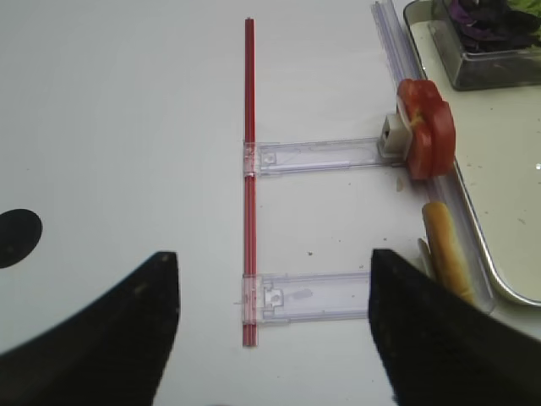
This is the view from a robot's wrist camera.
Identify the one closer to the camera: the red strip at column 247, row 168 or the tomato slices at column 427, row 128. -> The tomato slices is closest.
